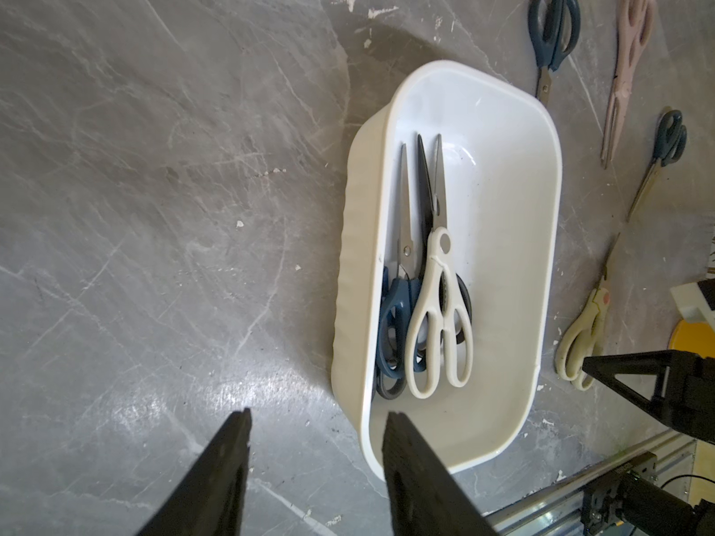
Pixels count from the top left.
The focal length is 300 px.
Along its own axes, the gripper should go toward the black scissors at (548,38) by 232 millimetres right and 137 millimetres up.
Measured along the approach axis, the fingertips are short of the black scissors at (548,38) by 294 millimetres.
